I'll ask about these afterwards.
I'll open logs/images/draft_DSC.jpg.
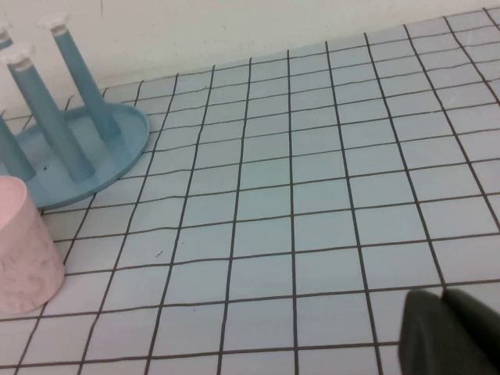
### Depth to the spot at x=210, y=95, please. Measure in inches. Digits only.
19.5

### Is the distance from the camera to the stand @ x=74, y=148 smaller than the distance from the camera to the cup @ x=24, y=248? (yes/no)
No.

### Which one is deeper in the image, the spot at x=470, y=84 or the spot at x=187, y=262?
spot at x=470, y=84

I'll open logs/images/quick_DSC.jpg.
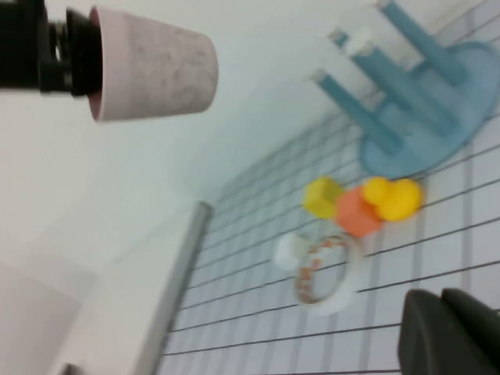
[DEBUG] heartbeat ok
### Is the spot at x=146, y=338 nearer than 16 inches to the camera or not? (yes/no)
No.

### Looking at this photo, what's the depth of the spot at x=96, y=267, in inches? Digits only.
44.1

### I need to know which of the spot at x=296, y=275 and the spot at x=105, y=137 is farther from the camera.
spot at x=105, y=137

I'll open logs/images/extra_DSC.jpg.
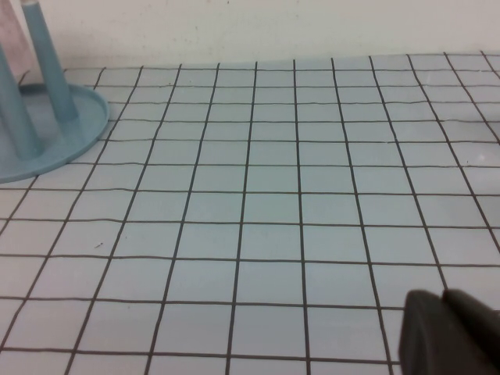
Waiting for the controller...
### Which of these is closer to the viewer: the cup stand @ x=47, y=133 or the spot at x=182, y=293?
spot at x=182, y=293

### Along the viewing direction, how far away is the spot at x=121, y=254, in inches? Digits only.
12.7

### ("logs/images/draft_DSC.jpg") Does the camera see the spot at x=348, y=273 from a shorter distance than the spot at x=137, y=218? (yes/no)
Yes.

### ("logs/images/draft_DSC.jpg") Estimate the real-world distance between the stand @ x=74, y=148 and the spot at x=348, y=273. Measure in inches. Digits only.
9.8

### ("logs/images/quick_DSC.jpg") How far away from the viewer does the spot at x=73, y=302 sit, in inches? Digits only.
51.8

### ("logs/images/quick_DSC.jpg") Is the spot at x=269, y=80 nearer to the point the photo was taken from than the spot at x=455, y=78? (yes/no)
No.

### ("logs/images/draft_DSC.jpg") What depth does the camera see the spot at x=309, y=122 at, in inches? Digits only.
16.8

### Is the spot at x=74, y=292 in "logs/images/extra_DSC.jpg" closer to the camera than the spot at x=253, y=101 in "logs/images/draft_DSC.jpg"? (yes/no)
Yes.

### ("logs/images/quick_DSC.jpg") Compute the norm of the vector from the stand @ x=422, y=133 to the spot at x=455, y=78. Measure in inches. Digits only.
2.3

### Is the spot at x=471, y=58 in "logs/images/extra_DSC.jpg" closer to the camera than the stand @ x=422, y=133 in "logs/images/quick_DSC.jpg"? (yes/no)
No.

